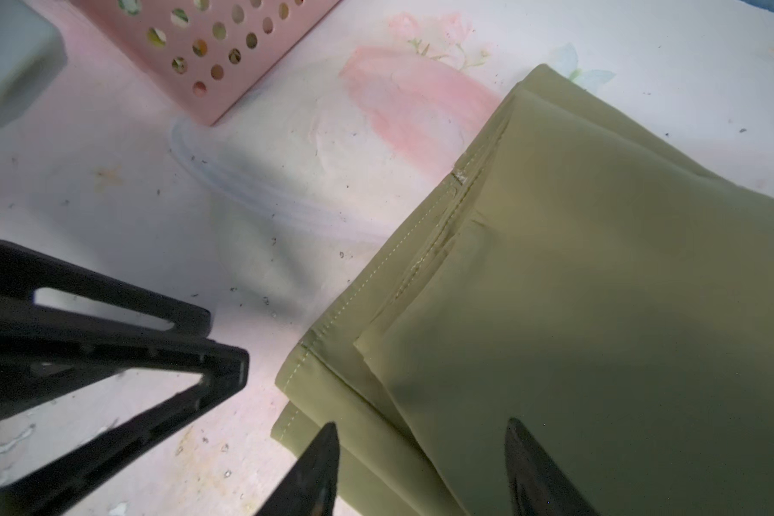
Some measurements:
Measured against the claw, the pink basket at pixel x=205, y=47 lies left.
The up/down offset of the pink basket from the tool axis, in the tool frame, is 11.9 centimetres up.
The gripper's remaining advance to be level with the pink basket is 14.4 centimetres.
